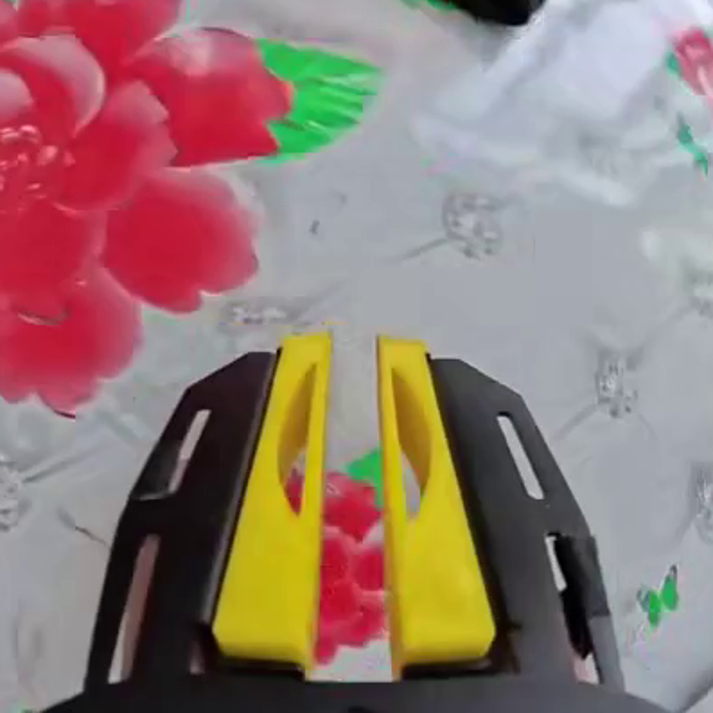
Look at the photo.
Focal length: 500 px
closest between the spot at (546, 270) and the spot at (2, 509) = the spot at (2, 509)
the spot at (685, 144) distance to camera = 30.7 centimeters
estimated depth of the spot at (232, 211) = 18.7 centimeters
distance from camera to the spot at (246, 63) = 19.6 centimeters
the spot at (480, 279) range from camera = 22.2 centimeters
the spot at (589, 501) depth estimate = 22.8 centimeters
